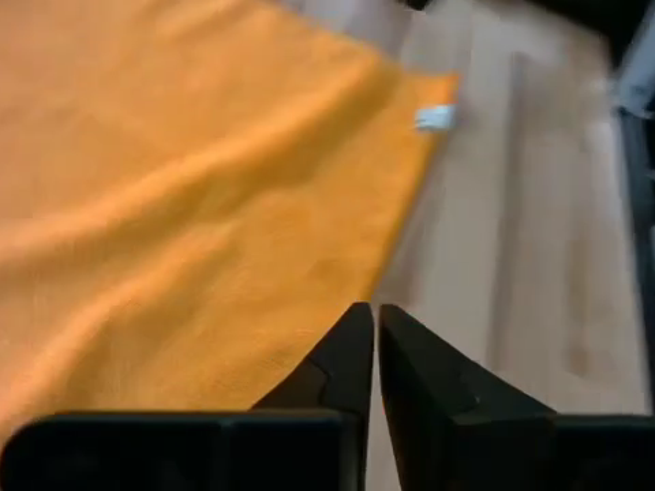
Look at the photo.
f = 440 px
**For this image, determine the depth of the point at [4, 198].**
8.1 inches

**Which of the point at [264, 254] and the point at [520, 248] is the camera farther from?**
the point at [520, 248]

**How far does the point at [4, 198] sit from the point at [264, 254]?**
4.8 inches

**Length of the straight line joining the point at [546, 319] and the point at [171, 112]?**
9.6 inches

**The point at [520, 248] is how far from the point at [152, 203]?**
8.3 inches

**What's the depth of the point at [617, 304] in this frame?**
10.3 inches

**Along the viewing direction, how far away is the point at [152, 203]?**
8.8 inches

